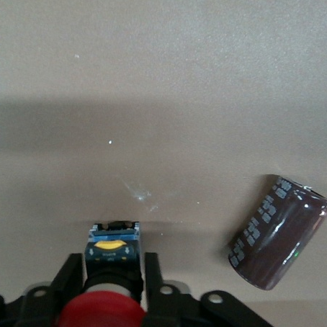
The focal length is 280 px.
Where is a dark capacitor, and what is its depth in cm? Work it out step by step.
Position in the image: (278, 232)
Endpoints: (244, 278), (307, 186)
Size in pixels = √((307 − 244)² + (278 − 186)²) = 112 px
Real size ≈ 6.3 cm
Depth = focal length × real size ÷ size in pixels = 280 × 6.3 ÷ 112 = 15.8 cm
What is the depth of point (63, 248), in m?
0.186
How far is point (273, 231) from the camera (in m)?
0.155
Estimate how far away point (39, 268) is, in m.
0.190
